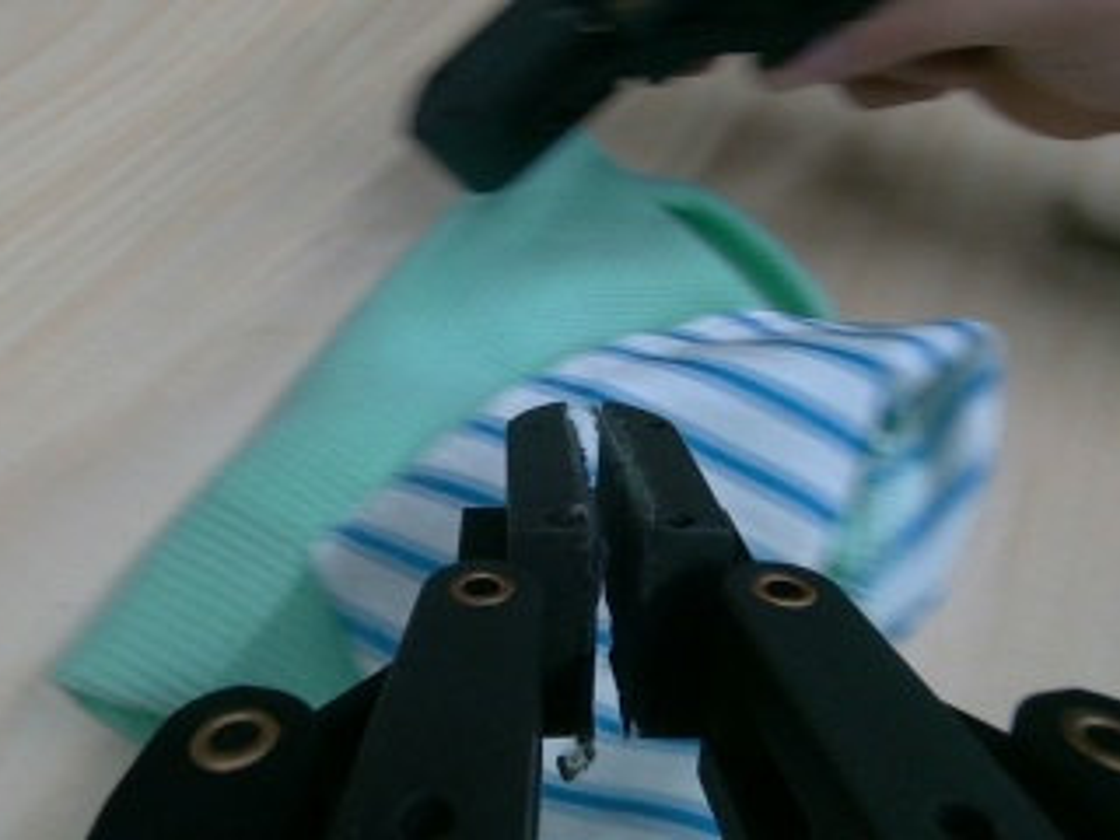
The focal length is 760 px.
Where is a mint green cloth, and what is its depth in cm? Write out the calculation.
Pixel: (596, 253)
Edge pixels: (79, 698), (716, 200)
Apparent span = √((716 − 79)² + (698 − 200)²) = 809 px
True span ≈ 18.6 cm
Distance from the camera = focal length × true span ÷ apparent span = 760 × 18.6 ÷ 809 = 17.5 cm
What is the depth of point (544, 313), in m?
0.18
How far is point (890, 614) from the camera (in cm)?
15.9
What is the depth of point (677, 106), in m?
0.24
